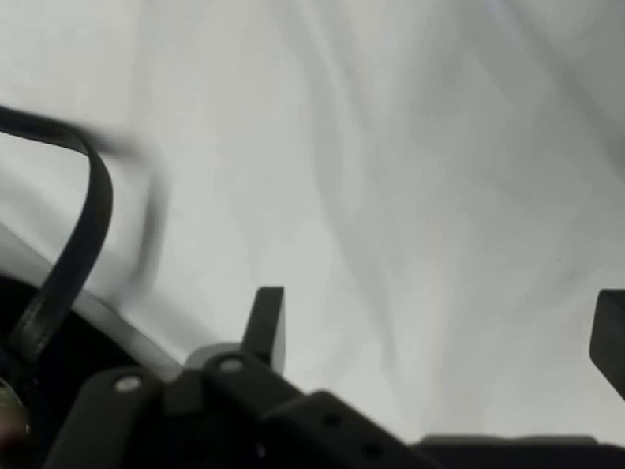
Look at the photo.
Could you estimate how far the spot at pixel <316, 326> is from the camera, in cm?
Approximately 32.1 cm.
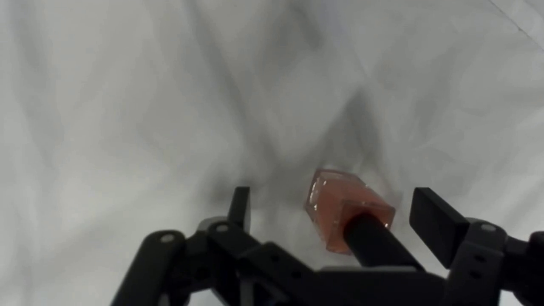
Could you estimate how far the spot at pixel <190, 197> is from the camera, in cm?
Approximately 17.1 cm.
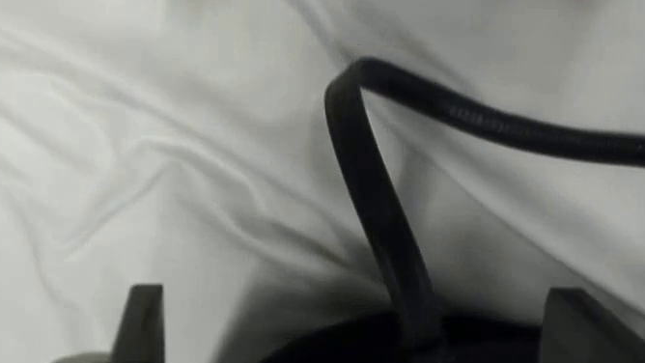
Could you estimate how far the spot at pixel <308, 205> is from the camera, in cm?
Approximately 35.8 cm.
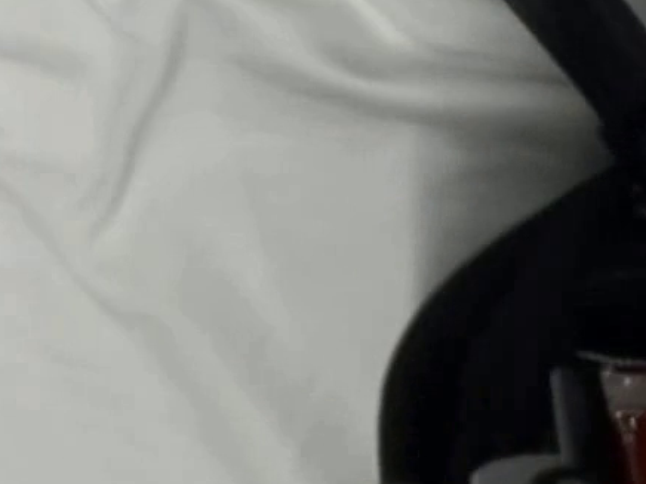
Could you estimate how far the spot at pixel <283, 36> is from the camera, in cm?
Approximately 30.6 cm.
